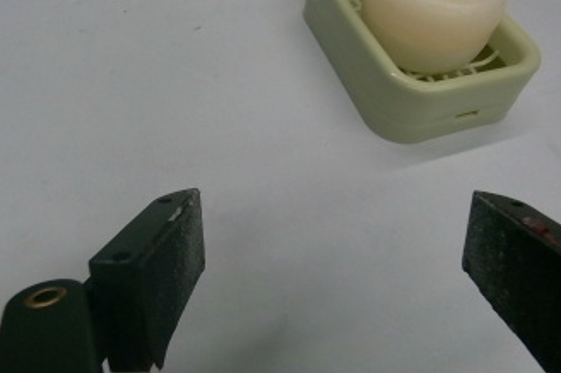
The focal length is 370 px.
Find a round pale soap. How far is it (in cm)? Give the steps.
Position in the image: (431, 24)
Edges: (370, 29), (493, 29)
Span in the image = 493 - 370 = 123 px
Real span ≈ 5.6 cm
Depth = focal length * real span / span in the image = 370 * 5.6 / 123 = 16.8 cm
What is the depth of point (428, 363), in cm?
13.2
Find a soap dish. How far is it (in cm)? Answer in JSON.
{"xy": [414, 106], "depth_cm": 16.5}
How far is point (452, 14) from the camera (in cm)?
16.1
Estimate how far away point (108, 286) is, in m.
0.065
